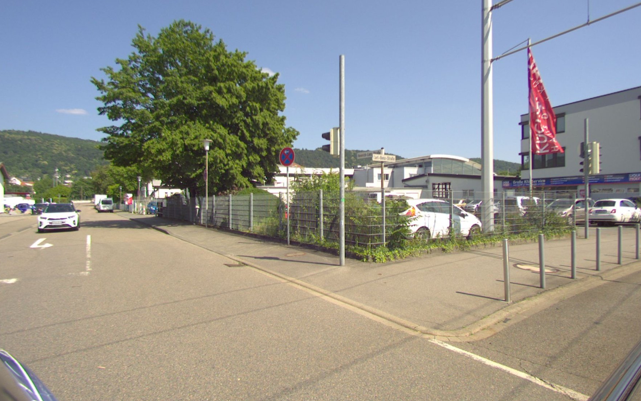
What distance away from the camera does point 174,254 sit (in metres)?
10.9

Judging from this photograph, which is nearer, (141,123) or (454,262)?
(454,262)

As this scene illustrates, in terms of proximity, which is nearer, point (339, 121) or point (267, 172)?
point (339, 121)

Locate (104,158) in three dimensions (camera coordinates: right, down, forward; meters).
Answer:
(-12.89, -2.43, 21.25)

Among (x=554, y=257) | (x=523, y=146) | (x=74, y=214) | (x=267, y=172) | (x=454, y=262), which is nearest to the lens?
(x=454, y=262)

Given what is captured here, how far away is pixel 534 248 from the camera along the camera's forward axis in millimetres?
10673

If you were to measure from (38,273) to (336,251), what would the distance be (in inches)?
266

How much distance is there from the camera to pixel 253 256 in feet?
32.3

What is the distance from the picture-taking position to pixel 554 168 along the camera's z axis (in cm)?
3863

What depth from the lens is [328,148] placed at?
785cm

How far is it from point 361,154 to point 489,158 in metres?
4.43

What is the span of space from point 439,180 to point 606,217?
34.8 metres

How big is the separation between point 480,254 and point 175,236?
13.0 m

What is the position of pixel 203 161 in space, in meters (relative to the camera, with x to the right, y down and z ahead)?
(-6.29, -2.04, 19.28)

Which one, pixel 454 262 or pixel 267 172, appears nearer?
pixel 454 262

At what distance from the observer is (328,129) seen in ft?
24.7

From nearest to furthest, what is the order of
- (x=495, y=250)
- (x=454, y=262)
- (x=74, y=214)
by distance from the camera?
1. (x=454, y=262)
2. (x=495, y=250)
3. (x=74, y=214)

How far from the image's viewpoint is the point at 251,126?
2135 cm

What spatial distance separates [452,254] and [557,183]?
36235 mm

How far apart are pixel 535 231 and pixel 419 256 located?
611 cm

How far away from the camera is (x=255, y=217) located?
51.0 ft

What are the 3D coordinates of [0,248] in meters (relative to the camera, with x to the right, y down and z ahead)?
(-11.53, 1.68, 12.80)

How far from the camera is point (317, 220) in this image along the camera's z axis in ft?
36.0
